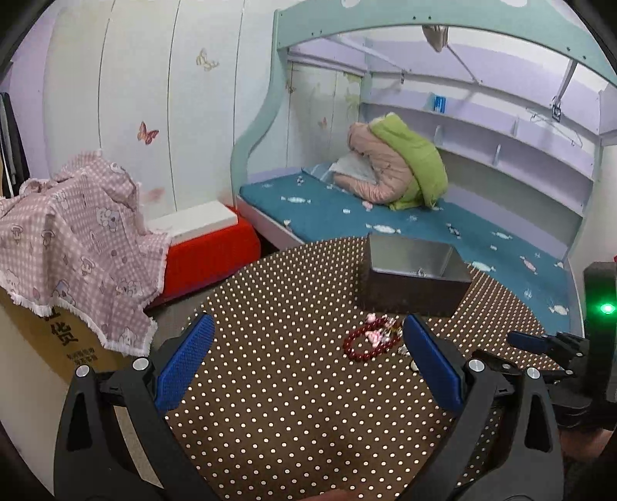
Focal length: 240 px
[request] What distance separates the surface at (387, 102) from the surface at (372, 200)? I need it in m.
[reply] 0.975 m
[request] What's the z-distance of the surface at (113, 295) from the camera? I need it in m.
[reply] 0.500 m
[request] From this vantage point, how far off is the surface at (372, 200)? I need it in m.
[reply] 1.318 m
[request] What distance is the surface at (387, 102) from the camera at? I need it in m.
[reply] 1.572 m
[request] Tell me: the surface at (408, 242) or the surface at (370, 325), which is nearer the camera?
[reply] the surface at (370, 325)
